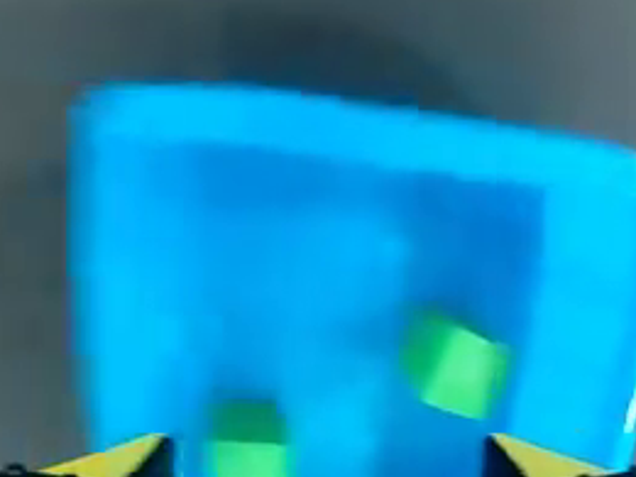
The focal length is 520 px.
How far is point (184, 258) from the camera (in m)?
0.185
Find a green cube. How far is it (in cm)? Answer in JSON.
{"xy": [458, 373], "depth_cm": 18.3}
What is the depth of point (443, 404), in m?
0.186
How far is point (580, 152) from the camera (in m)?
0.126
